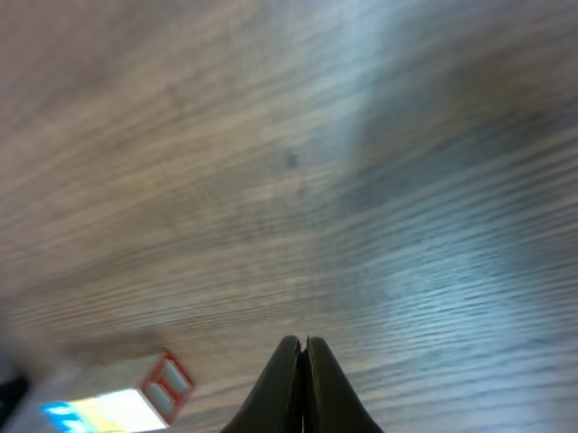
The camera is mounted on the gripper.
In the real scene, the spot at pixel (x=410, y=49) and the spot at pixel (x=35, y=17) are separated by 0.160 metres, point to point.
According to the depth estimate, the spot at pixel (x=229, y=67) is 0.153 metres from the camera.
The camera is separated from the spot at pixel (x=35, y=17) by 0.172 metres.
